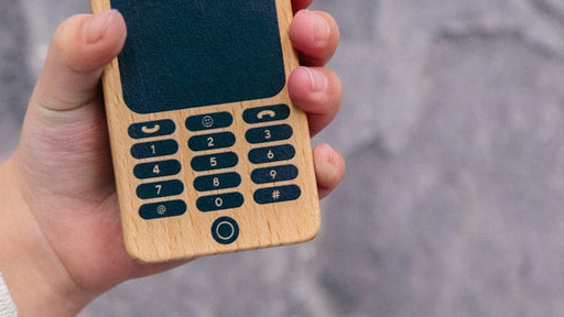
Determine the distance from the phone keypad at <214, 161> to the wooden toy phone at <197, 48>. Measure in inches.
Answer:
It comes to 1.3in.
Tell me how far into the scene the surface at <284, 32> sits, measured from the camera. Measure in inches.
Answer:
I'd say 15.0in.
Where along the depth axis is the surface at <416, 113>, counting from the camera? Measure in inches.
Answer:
19.7in or so.
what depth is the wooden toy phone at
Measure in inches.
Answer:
It's 14.9in away.
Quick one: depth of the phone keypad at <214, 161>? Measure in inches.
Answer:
Estimated at 14.9in.
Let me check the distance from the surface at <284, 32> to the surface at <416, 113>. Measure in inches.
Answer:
My estimate is 5.3in.
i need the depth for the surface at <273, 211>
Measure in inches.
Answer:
That's 14.9in.
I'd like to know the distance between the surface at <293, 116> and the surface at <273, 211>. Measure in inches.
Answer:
Around 1.2in, point to point.
